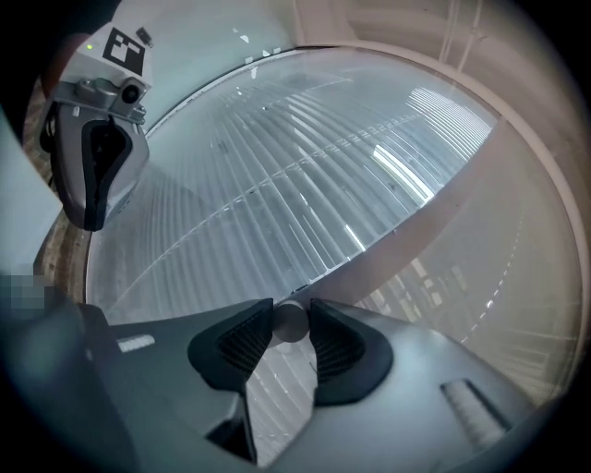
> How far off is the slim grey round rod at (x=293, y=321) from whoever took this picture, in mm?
107
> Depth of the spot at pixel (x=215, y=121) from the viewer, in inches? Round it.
13
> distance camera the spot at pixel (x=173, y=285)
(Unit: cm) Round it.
17
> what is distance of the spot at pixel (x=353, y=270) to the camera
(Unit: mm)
104
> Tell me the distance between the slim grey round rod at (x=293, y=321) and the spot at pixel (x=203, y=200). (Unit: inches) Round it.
9
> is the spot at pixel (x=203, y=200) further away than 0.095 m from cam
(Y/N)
Y
